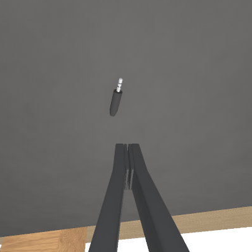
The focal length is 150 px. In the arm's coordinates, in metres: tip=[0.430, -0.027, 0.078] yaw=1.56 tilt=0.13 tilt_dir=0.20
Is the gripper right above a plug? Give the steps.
Plug: pixel (116, 99)
Spot straight below the gripper: (120, 100)
Gap right in the picture ≈ -0.005 m
Gap up in the picture ≈ 0.008 m
Picture right, in the arm's axes = (cos(yaw), sin(yaw)) = (cos(1.56), sin(1.56)) = (0.011, 1.000)
Picture up, in the arm's axes = (-sin(yaw), cos(yaw)) = (-1.000, 0.011)
Move = gap right × picture right + gap up × picture up = -0.005 × (0.011, 1.000) + 0.008 × (-1.000, 0.011) = (-0.008, -0.005) m
Target = tip + move = (0.430, -0.027) + (-0.008, -0.005) = (0.422, -0.032) m
Length of the move = √((-0.008)² + (-0.005)²) = 0.009 m
Lined up (within 0.02 m)? 0.009 < 0.02, so yes
